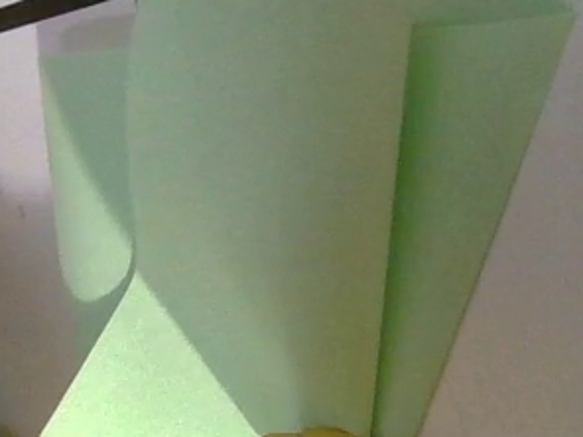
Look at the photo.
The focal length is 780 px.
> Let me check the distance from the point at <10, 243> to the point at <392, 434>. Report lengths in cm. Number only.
8.1
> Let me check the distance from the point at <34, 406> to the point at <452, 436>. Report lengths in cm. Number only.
8.7
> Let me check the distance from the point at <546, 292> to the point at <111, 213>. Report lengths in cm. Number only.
6.6
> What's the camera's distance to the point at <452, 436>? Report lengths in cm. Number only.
8.3
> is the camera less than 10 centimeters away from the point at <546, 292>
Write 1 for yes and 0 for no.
1
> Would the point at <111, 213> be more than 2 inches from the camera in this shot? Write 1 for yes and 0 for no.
1
